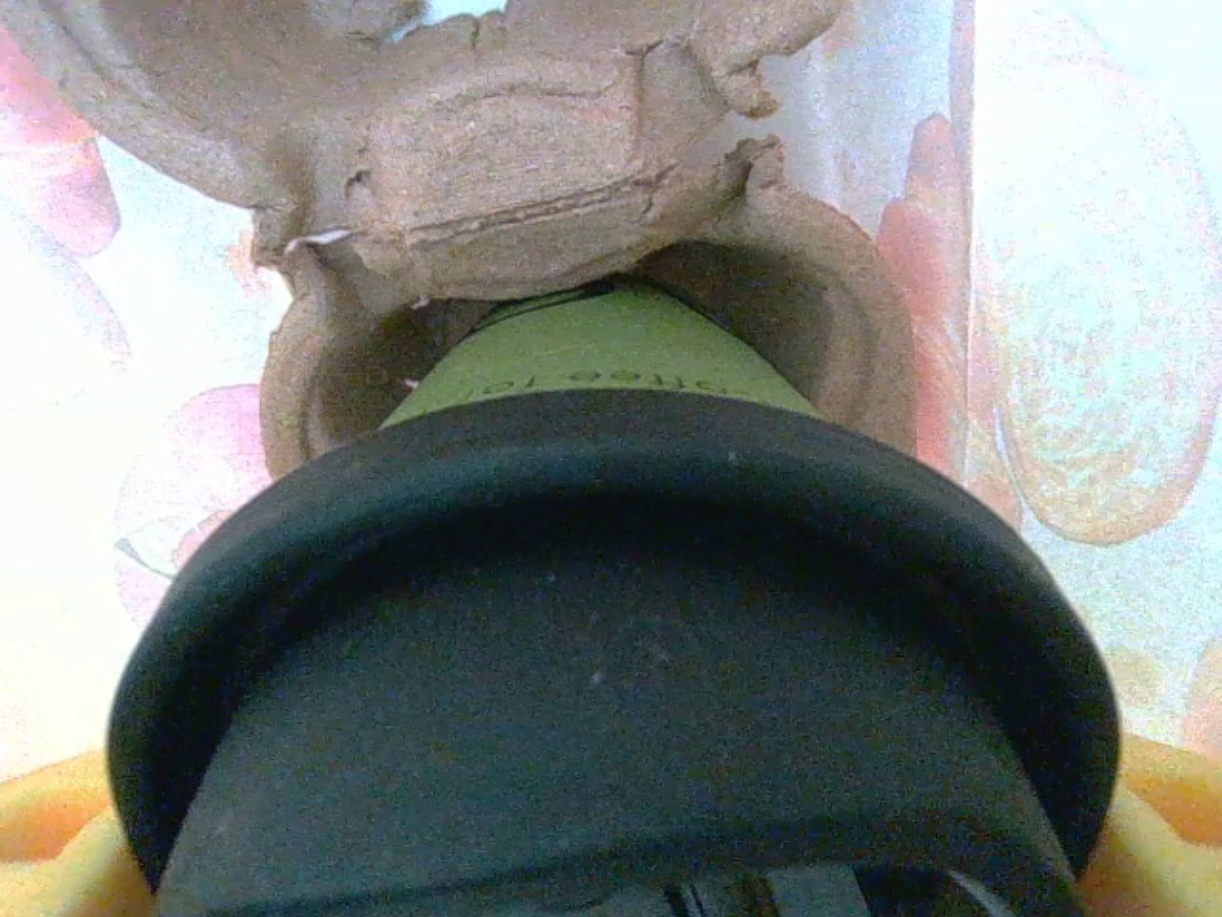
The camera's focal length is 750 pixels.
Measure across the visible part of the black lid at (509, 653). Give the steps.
Physical size: about 8.2 cm
Edges: (134, 653), (1098, 653)
Size in pixels = 1098 - 134 = 964 px
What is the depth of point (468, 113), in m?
0.108
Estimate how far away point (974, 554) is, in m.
0.061
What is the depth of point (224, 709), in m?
0.068
